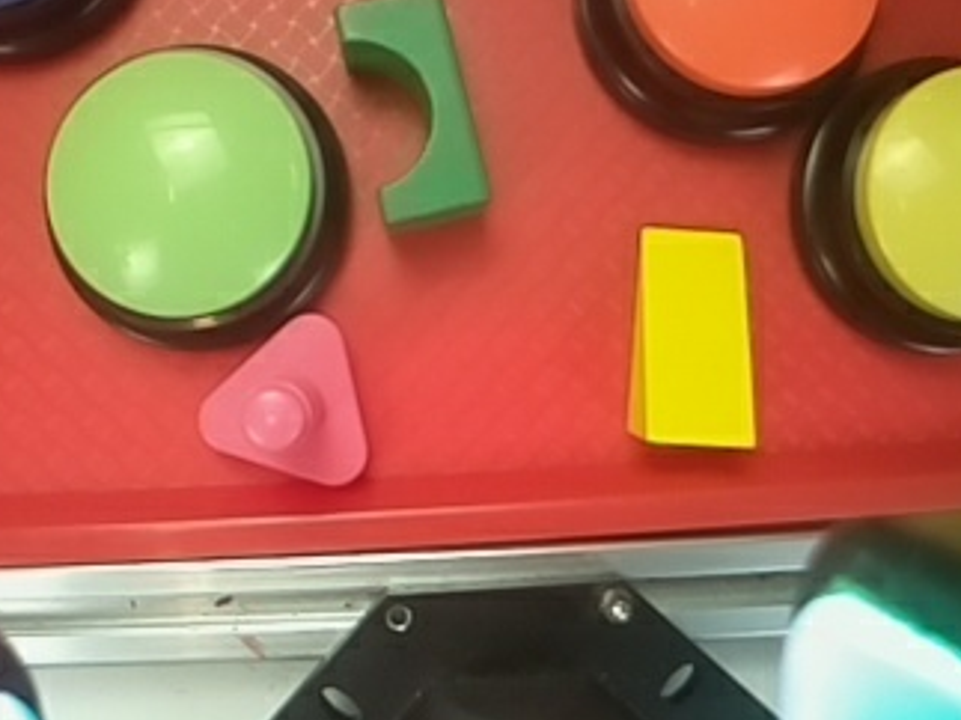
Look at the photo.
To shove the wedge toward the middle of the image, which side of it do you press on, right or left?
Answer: Right.
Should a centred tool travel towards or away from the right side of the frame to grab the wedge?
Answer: Towards.
